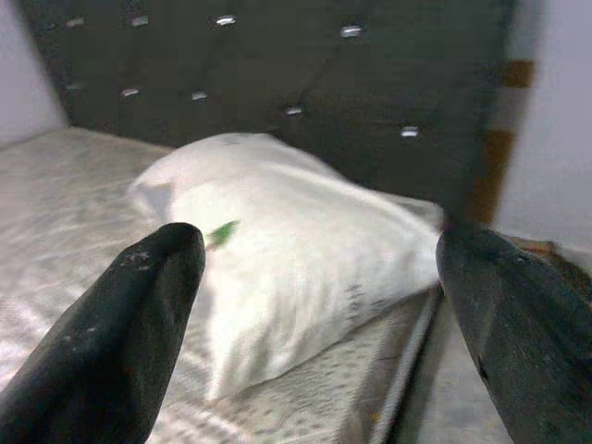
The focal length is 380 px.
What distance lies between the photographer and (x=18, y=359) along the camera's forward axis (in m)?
0.541

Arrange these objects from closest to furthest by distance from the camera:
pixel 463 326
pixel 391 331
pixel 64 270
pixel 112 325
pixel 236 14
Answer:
1. pixel 112 325
2. pixel 463 326
3. pixel 391 331
4. pixel 64 270
5. pixel 236 14

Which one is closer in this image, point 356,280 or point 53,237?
point 356,280

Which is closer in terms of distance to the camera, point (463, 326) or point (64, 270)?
point (463, 326)

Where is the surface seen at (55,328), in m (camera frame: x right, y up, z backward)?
(-0.039, -0.017, -0.061)

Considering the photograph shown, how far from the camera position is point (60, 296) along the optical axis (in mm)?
641

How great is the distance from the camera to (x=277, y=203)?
21.90 inches

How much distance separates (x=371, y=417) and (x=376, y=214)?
10.79 inches

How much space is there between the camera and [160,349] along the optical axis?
74 millimetres

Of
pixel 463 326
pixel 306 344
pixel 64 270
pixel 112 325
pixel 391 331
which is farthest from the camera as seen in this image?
pixel 64 270

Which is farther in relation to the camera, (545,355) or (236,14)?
(236,14)

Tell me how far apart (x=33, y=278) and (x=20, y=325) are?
114 mm

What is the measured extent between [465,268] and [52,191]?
1083 mm

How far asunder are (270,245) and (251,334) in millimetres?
119

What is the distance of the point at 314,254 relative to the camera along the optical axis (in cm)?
49.3

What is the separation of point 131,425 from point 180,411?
46.1cm

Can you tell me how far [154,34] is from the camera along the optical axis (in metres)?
0.924

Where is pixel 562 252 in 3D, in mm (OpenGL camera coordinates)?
(784, -90, -1112)

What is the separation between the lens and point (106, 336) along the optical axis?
0.058 meters

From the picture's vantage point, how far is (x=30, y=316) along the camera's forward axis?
0.606 metres

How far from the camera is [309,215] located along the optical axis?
0.537 meters

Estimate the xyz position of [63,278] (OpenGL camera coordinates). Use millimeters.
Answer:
(-425, -101, -678)

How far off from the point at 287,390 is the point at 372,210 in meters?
0.276
